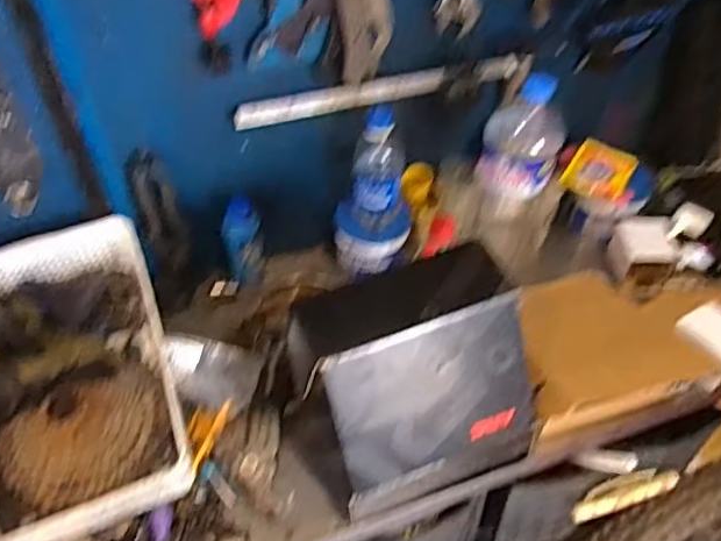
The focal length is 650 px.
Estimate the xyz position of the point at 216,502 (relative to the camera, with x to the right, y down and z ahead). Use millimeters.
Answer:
(-159, 254, 705)

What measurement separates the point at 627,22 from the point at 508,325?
0.478 metres

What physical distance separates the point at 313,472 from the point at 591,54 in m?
0.652

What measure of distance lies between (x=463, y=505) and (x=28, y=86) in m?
0.667

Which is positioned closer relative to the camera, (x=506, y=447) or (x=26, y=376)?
(x=26, y=376)

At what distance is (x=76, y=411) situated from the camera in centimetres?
64.0

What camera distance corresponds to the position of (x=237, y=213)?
2.679 ft

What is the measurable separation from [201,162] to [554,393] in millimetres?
485

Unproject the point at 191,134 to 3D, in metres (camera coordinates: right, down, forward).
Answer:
(-0.202, -0.162, 0.757)

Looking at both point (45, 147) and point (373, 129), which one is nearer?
point (45, 147)

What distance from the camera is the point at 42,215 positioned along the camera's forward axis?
726mm

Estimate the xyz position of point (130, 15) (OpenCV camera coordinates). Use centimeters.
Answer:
(-23.6, -26.2, 64.9)

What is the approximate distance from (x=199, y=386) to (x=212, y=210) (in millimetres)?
229

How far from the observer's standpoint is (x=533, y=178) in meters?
0.770

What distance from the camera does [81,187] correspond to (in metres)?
0.733

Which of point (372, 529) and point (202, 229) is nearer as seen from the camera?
point (372, 529)

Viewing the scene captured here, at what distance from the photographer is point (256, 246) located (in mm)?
861

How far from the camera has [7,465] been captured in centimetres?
63.5

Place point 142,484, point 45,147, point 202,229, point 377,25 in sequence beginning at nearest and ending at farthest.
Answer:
point 142,484
point 45,147
point 377,25
point 202,229

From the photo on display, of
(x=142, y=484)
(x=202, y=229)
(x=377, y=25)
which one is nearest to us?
(x=142, y=484)

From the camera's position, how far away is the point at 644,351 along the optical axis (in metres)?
0.817

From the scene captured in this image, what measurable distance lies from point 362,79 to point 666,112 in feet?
1.699

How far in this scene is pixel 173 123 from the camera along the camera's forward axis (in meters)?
0.741
